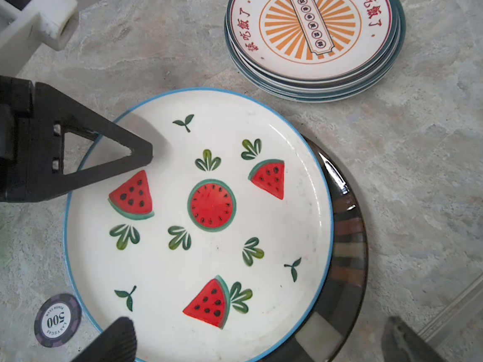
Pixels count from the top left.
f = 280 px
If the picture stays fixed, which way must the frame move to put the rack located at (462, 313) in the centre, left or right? right
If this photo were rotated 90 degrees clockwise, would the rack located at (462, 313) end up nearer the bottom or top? bottom
